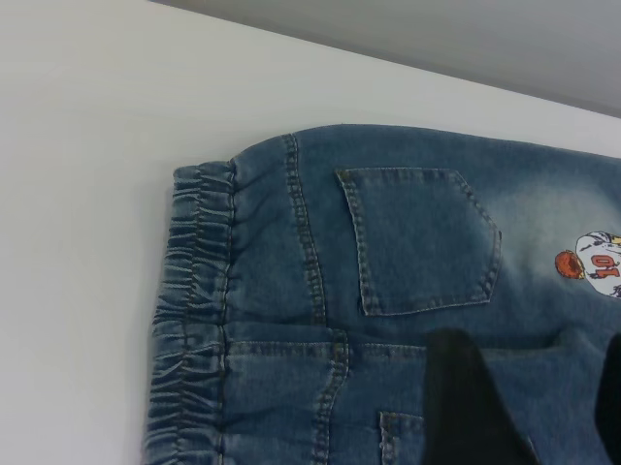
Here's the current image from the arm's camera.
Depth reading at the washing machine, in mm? washing machine not visible
In this picture, how far from the camera is the spot at pixel 4,377, in mm? 336 mm
What depth would a depth sensor at the camera report for the waistband, in mm? 361 mm
Which is the far one, the spot at pixel 16,49 or the spot at pixel 600,24? the spot at pixel 600,24
